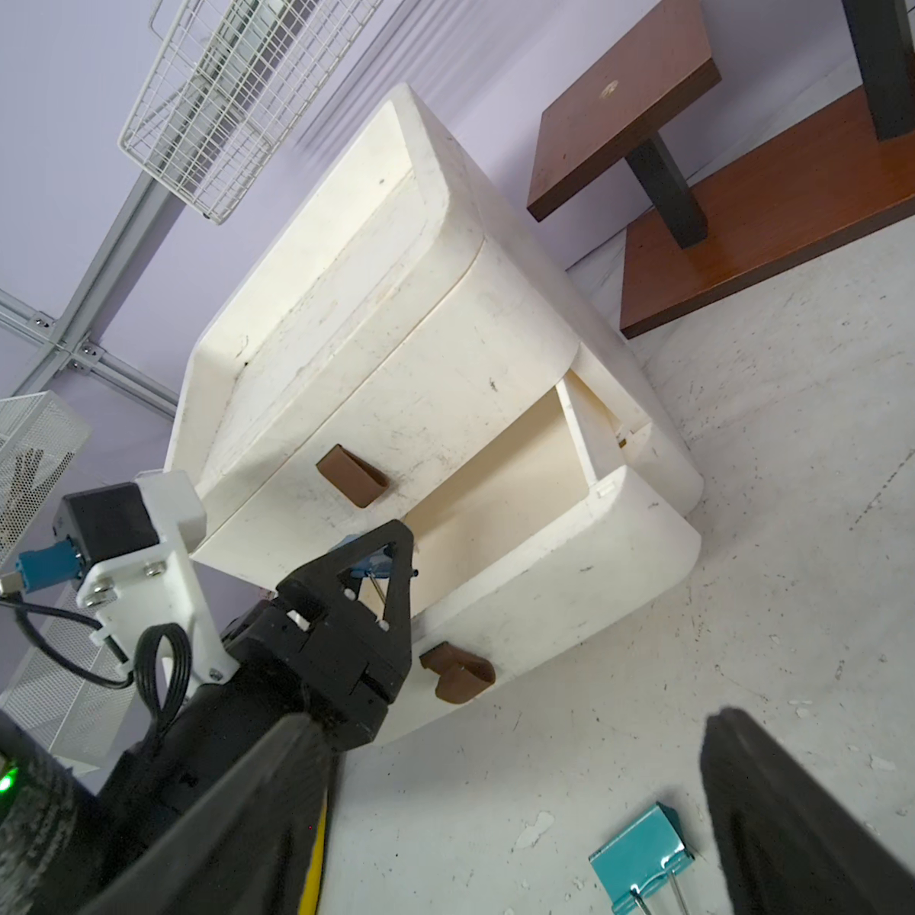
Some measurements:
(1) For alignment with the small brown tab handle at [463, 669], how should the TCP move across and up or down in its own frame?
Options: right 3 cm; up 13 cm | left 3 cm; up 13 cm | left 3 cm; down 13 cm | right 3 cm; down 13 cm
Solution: left 3 cm; down 13 cm
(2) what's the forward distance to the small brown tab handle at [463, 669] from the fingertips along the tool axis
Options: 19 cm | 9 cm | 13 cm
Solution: 13 cm
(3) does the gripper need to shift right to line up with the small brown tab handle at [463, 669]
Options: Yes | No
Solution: No
